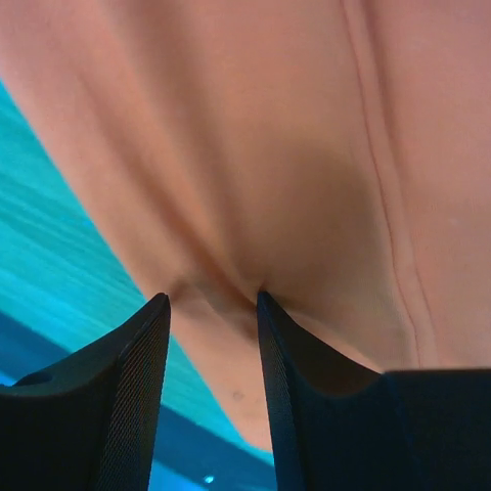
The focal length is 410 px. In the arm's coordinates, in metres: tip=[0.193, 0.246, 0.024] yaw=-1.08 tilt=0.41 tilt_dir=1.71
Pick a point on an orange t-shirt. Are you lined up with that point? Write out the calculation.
Orange t-shirt: at (256, 133)
Going straight down, the gripper lands at: (224, 279)
Error right in the picture ≈ 0.011 m
Error up in the picture ≈ 0.063 m
Picture right, in the arm's axes = (cos(yaw), sin(yaw)) = (cos(-1.08), sin(-1.08)) = (0.471, -0.882)
Picture up, in the arm's axes = (-sin(yaw), cos(yaw)) = (0.882, 0.471)
Move = error right · picture right + error up · picture up = 0.011 · (0.471, -0.882) + 0.063 · (0.882, 0.471) = (0.061, 0.020) m
Goal = tip + move = (0.193, 0.246) + (0.061, 0.020) = (0.254, 0.266) m
Length of the move = √(0.061² + 0.020²) = 0.064 m
Lined up (within 0.02 m)? 0.064 ≥ 0.02, so no
